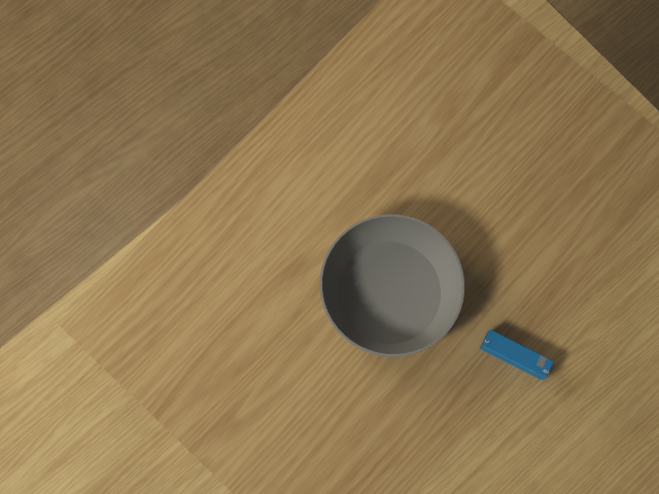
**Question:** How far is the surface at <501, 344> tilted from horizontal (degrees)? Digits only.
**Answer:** 0

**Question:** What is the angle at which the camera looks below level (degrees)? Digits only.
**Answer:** 76

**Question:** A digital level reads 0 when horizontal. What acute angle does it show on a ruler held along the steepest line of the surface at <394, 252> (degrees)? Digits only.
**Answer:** 0

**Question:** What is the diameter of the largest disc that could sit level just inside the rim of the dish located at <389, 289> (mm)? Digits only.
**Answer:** 132

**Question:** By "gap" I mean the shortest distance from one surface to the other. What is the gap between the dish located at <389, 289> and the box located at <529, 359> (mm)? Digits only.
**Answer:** 37

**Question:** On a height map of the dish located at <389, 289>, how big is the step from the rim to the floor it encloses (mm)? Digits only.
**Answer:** 39

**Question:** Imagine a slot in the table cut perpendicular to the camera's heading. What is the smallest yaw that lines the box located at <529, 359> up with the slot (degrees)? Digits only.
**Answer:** 27

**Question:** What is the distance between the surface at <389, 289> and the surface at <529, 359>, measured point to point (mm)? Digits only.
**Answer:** 150

